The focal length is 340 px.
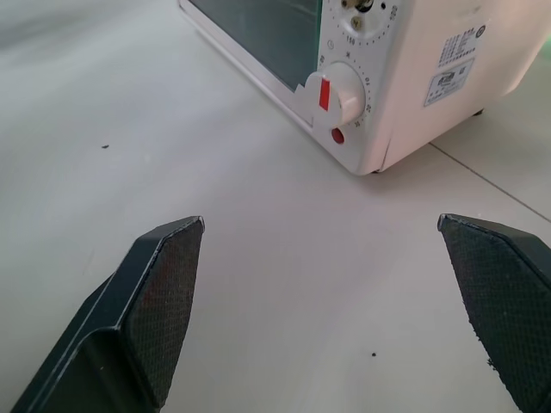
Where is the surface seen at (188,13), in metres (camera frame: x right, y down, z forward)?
(-0.096, -0.223, 0.389)

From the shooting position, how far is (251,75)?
0.33 metres

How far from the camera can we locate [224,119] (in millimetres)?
328

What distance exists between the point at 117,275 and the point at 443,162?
0.28m

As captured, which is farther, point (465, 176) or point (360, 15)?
point (465, 176)

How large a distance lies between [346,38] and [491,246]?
153 millimetres

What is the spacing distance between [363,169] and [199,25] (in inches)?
10.68

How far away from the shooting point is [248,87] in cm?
35.5

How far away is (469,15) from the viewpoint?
183 millimetres

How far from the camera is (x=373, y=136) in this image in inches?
8.60

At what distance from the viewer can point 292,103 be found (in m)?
0.28

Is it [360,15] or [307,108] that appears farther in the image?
[307,108]

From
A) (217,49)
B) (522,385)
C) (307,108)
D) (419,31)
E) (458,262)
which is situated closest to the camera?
(522,385)

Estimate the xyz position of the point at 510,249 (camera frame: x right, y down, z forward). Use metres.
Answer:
(0.051, 0.009, 0.072)

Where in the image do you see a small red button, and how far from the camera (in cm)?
(337, 134), 24.8 cm

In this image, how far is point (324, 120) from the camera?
228 mm

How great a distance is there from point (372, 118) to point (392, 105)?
14 millimetres

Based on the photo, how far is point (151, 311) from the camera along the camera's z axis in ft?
0.22
